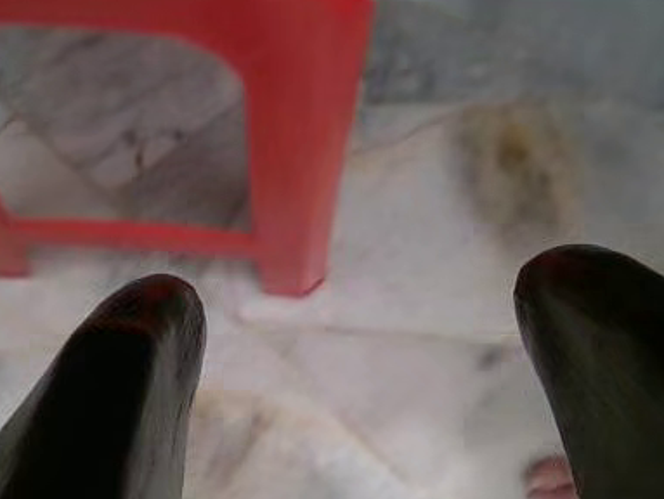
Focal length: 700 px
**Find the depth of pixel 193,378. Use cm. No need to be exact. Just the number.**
9

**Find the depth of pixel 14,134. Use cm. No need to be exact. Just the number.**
67

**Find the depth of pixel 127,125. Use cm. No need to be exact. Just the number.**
69

